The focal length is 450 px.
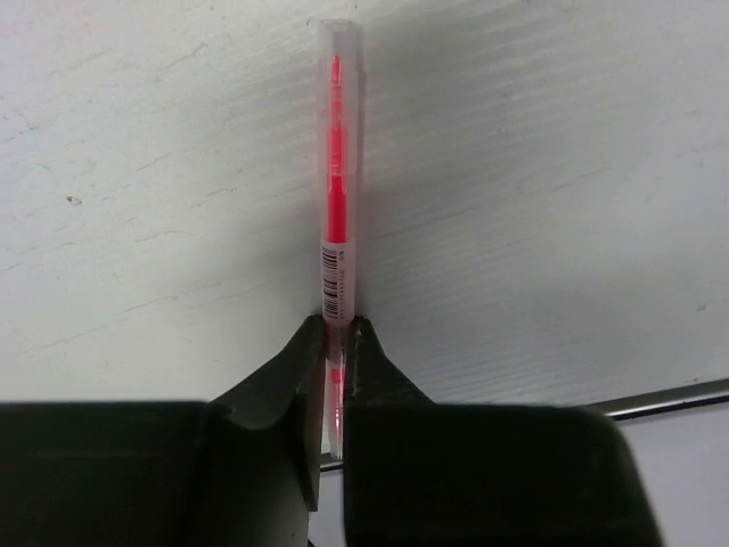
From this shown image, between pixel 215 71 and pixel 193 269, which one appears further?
pixel 193 269

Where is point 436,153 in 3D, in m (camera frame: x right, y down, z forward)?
(0.021, -0.032, 0.115)

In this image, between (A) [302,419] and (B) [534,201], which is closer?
(A) [302,419]

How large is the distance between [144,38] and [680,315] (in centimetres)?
17.1

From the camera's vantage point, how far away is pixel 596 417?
34mm

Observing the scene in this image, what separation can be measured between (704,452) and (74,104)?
0.801 ft

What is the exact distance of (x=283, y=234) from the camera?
0.131 metres

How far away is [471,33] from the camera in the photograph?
0.100 meters

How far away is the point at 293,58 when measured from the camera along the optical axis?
0.343 feet

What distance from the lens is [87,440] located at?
0.107 ft

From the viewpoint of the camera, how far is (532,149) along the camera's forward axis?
4.48 inches

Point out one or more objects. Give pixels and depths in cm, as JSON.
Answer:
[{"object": "pink pen", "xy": [337, 194], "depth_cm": 12.1}]

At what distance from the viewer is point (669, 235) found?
0.125 metres

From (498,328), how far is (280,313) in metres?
0.072

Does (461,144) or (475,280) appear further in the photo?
(475,280)

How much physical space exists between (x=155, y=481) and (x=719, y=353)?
7.12 inches

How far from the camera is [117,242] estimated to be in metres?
0.136

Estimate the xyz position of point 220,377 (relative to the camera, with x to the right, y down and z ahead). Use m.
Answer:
(-0.051, 0.037, 0.167)
